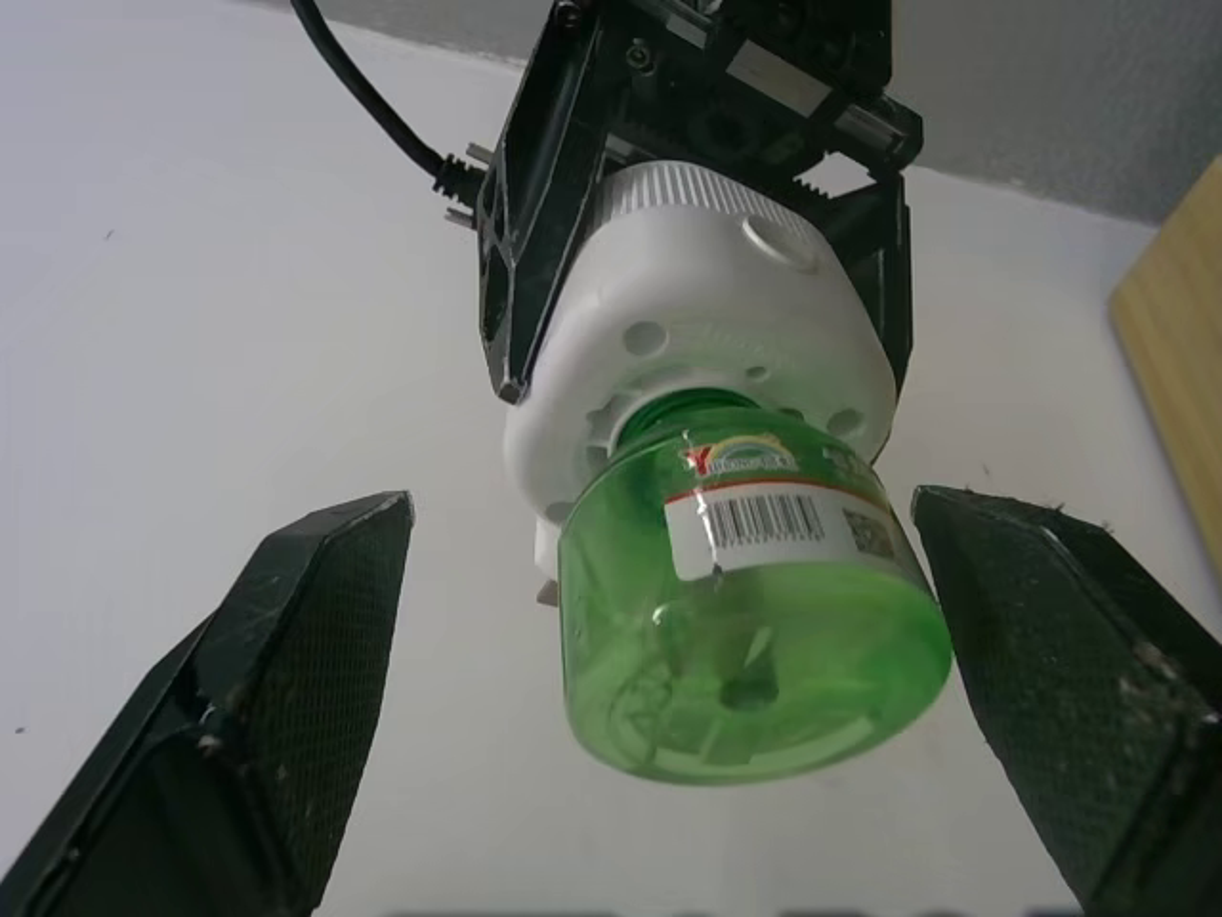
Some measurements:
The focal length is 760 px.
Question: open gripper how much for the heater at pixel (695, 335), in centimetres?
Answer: around 5.7 cm

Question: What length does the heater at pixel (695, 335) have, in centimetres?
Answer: around 9.3 cm

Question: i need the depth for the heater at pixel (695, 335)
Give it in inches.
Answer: around 4.0 in

